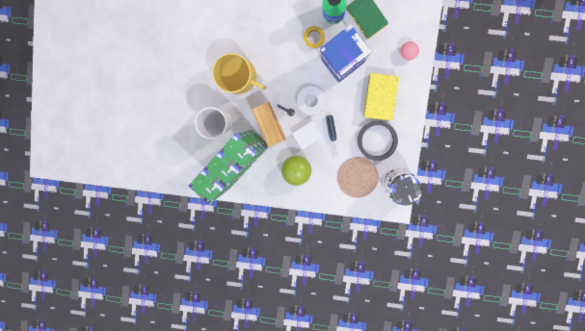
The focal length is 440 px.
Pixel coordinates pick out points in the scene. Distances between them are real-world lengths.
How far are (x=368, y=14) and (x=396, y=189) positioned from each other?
0.407 metres

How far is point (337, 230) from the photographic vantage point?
1.985 meters

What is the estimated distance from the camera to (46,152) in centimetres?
115.6

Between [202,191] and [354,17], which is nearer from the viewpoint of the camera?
[202,191]

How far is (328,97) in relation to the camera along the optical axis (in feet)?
3.541

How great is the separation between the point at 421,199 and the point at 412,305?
0.494m

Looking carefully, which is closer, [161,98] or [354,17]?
[354,17]

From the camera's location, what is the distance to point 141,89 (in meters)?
1.115

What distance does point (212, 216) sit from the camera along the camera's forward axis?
2.026 meters

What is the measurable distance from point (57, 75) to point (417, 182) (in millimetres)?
924

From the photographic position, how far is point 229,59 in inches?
42.12

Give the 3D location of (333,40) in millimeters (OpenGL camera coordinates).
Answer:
(81, 243, -862)

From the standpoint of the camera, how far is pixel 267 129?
103.7cm

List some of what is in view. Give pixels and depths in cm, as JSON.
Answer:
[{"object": "screwdriver", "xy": [332, 130], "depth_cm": 107.1}, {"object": "cup", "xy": [213, 122], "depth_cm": 110.4}, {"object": "bottle", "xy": [333, 7], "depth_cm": 93.5}]

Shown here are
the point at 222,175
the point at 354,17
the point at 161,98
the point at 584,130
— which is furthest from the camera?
the point at 584,130

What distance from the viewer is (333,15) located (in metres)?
0.966

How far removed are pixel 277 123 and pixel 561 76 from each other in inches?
56.02

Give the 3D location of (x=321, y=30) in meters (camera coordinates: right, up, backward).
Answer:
(0.068, 0.319, -1.043)
